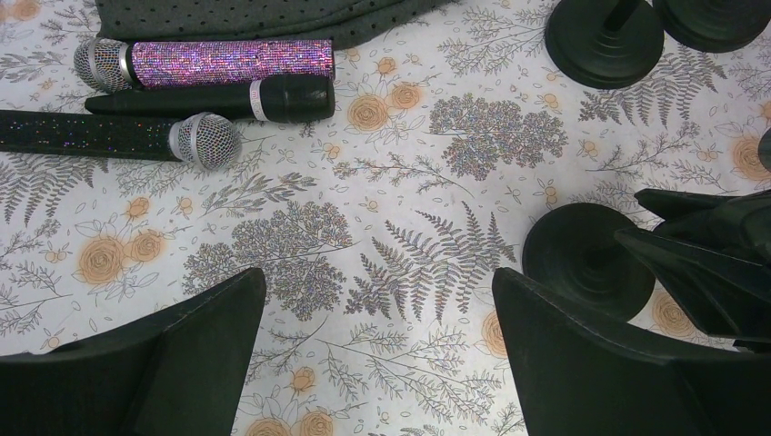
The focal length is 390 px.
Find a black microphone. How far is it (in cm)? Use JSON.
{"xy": [287, 97], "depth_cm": 34.2}
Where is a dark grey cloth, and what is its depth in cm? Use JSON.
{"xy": [346, 22], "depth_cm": 38.8}
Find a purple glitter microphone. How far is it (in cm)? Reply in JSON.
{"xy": [119, 65], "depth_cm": 35.0}
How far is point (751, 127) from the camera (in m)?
0.370
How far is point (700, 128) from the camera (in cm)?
37.1
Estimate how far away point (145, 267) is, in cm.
34.9
